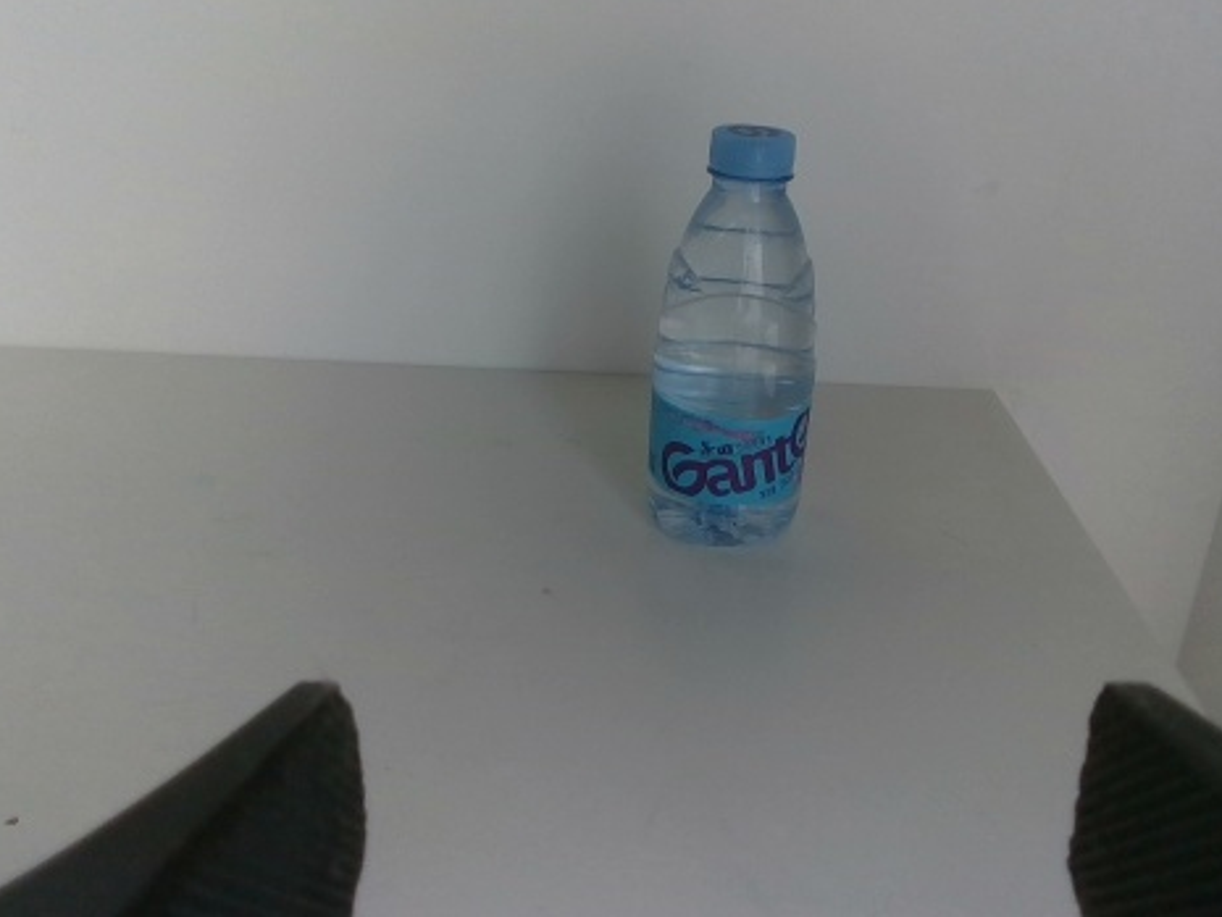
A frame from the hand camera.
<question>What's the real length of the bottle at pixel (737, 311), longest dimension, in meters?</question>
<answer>0.169</answer>
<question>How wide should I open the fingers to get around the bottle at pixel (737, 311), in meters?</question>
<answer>0.063</answer>
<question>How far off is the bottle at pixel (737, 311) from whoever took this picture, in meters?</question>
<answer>0.470</answer>
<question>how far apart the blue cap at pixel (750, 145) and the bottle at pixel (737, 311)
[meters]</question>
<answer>0.064</answer>
